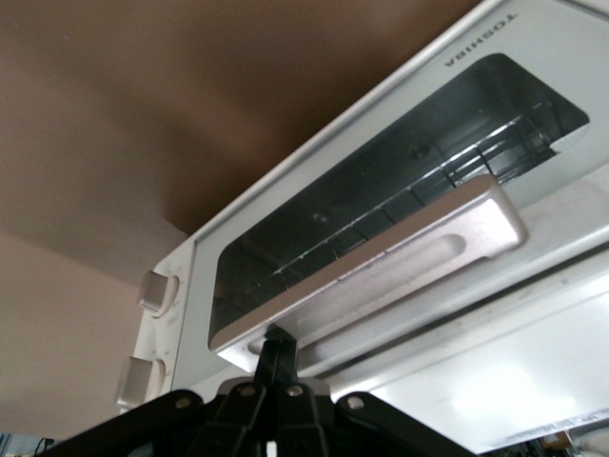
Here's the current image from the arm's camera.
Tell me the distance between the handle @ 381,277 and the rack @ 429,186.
0.141 m
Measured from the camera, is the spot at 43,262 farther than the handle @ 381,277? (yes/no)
Yes
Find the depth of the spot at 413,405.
0.174 m
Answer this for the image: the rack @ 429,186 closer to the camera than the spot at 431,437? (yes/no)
No
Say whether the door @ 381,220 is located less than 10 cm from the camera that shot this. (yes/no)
No
